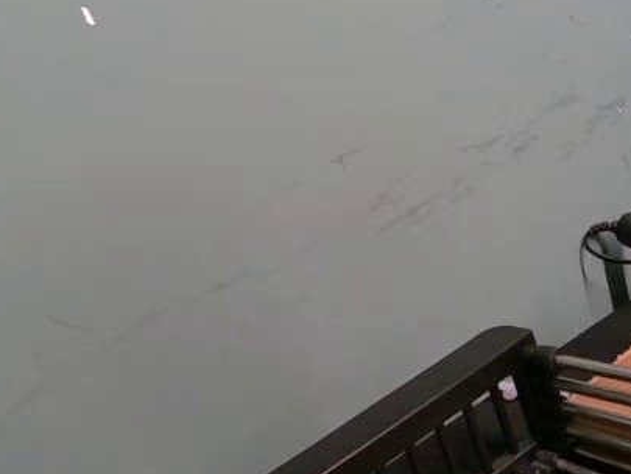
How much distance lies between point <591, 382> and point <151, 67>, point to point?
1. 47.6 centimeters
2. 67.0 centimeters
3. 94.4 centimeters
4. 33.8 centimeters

4

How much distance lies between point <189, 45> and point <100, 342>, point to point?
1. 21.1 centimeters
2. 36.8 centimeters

1

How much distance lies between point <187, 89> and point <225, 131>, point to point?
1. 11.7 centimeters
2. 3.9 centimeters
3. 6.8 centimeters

2

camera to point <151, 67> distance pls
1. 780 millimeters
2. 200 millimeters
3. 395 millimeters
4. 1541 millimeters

3

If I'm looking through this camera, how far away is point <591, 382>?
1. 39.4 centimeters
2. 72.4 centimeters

1

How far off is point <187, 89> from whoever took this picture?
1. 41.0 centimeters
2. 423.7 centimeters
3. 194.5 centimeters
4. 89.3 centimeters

1

